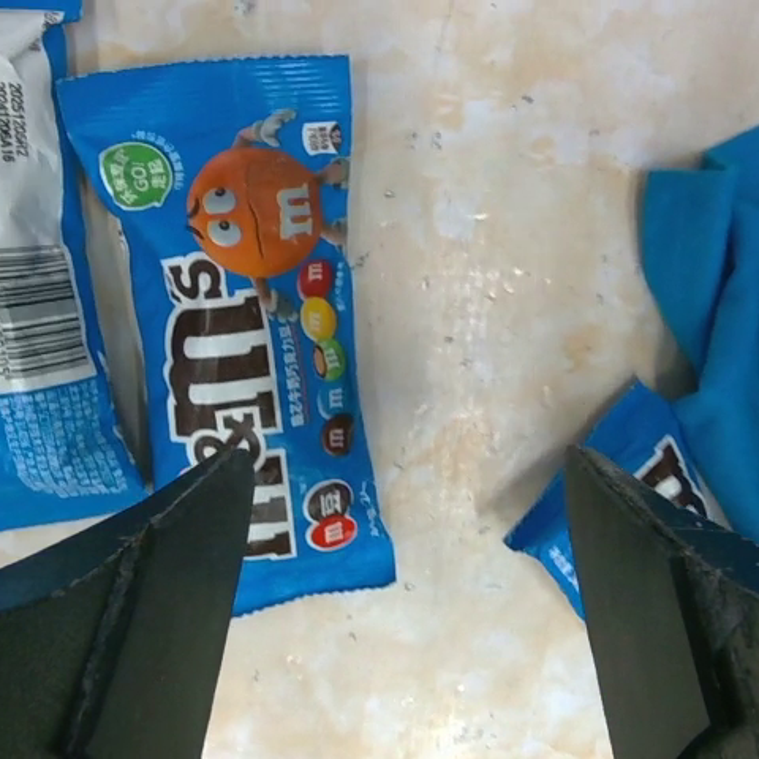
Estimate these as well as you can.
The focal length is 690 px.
Along the horizontal axis, is the end effector left of the blue candy bag at (211, 141)? Answer yes or no. -> No
Along the gripper's pointing axis, does a displacement of 0.03 metres leave the fingertips short of the plane level with the blue candy bag at (211, 141)? Answer yes or no. -> Yes
